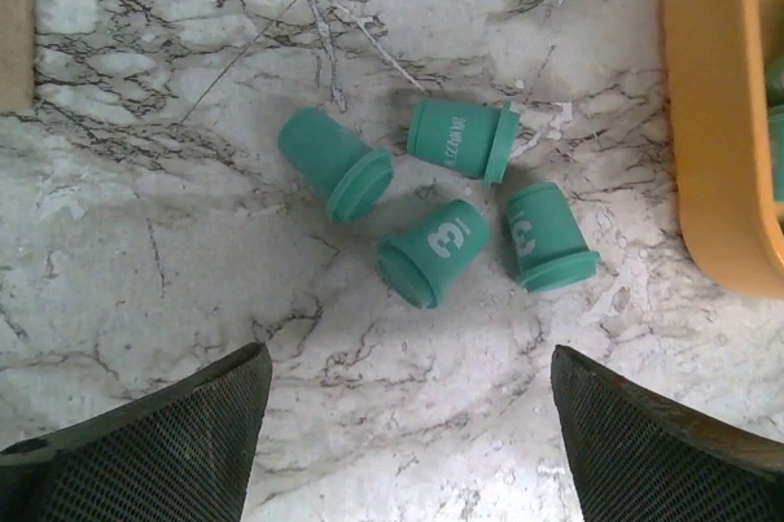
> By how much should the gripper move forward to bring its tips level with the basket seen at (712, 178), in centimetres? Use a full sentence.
Moving straight along its axis, the tool tip reaches the level of the basket seen at (712, 178) after 8.8 cm.
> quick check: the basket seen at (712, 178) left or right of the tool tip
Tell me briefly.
The basket seen at (712, 178) lies to the gripper's right.
